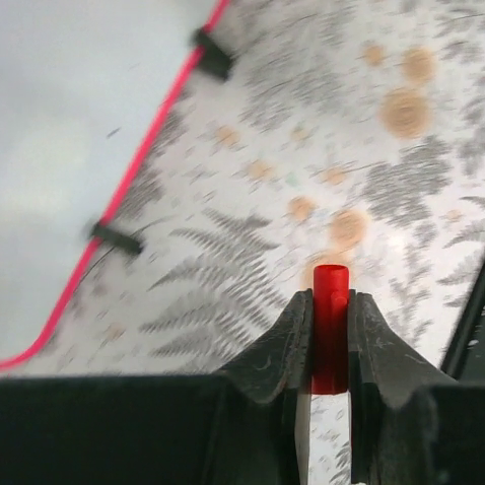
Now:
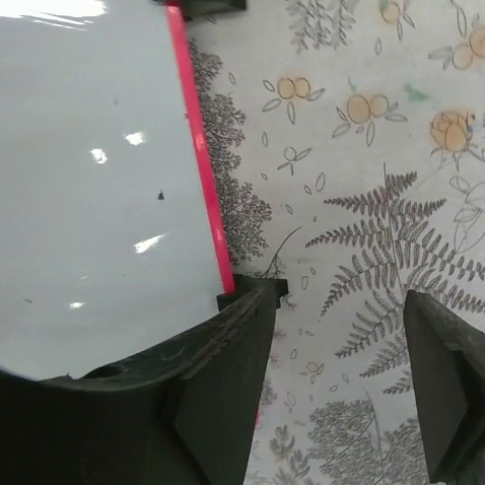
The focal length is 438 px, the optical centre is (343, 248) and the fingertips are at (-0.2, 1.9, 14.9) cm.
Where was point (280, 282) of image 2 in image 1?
[136, 248]
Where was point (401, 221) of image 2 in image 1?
[244, 247]
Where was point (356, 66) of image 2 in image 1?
[267, 148]
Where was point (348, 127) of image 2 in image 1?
[244, 176]
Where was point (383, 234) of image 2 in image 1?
[228, 250]
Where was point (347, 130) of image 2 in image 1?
[242, 177]
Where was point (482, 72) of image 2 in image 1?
[327, 189]
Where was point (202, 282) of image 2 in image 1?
[80, 217]
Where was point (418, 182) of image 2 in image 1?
[267, 228]
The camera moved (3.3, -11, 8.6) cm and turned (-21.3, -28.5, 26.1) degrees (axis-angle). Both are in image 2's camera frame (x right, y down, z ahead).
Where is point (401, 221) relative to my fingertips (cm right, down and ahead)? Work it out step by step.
Match in image 1: (244, 247)
Lens distortion: small
Without the rotation = (244, 247) rotated by (21.3, 28.5, -26.1) degrees = (432, 74)
Parallax in y = 74 - 221 = -147 px
Pixels from centre = 74 - 248 = -174 px
Depth = (focal length * move down - pixels from centre * move ahead) / parallax = (438 * (-11) - (-174) * 8.6) / (-147) = (-4818 - (-1496.4)) / (-147) = -3321.6 / (-147) = 22.6 cm
Right of the camera = (x - centre x) * depth / focal length = (401 - 343) * 22.6 / 438 = 3.0 cm
Down from the camera = (y - centre y) * depth / focal length = (221 - 248) * 22.6 / 438 = -1.4 cm
From the fingertips = (right, down, depth) - fingertips = (3.0, -1.4, 22.6) - (-0.2, 1.9, 14.9) = (3.2, -3.3, 7.7) cm
Between the fingers? no
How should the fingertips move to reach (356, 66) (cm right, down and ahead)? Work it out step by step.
Match in image 1: (267, 148)
Lens distortion: small
Without the rotation = (267, 148) rotated by (21.3, 28.5, -26.1) degrees = (404, -48)
Parallax in y = -48 - 66 = -114 px
Pixels from centre = -48 - 248 = -296 px
Depth = (focal length * move down - pixels from centre * move ahead) / parallax = (438 * (-11) - (-296) * 8.6) / (-114) = (-4818 - (-2545.6)) / (-114) = -2272.4 / (-114) = 19.9 cm
Right of the camera = (x - centre x) * depth / focal length = (356 - 343) * 19.9 / 438 = 0.6 cm
Down from the camera = (y - centre y) * depth / focal length = (66 - 248) * 19.9 / 438 = -8.3 cm
From the fingertips = (right, down, depth) - fingertips = (0.6, -8.3, 19.9) - (-0.2, 1.9, 14.9) = (0.8, -10.2, 5.0) cm
Between the fingers? no
